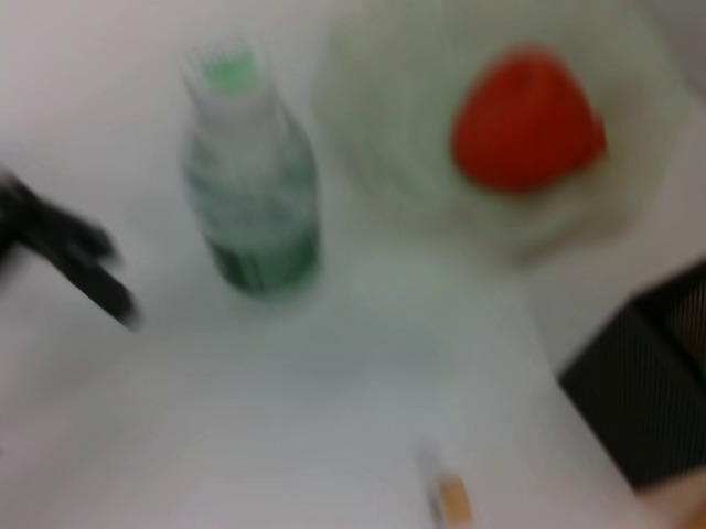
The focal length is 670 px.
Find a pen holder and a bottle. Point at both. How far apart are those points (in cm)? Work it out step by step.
Pen holder: pixel (652, 386), depth ≈ 27.6 cm
Bottle: pixel (248, 198), depth ≈ 28.1 cm
Offset across the image ≈ 18.4 cm
Depth offset = 28.1 - 27.6 = 0.5 cm
Straight-line distance = sqrt(offset across the image^2 + depth offset^2) = sqrt(18.4^2 + 0.5^2) = 18.4 cm
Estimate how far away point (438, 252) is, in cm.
40.1
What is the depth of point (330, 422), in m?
0.348
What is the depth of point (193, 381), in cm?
35.9
